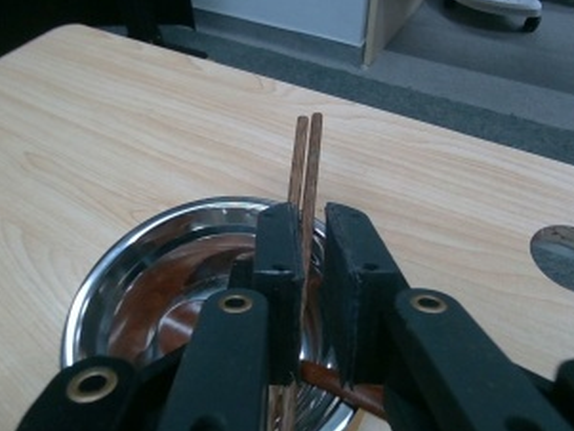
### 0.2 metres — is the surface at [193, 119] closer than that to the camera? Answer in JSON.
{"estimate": false}

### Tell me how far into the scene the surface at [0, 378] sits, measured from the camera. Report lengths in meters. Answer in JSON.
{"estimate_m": 0.212}

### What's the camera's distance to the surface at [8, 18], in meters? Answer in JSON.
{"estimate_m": 1.122}

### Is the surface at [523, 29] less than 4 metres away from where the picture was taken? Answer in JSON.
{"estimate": true}

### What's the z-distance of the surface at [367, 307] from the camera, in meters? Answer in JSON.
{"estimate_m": 0.076}

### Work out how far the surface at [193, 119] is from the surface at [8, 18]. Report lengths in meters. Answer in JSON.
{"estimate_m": 1.146}

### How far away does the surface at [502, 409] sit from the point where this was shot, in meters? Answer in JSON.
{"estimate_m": 0.049}

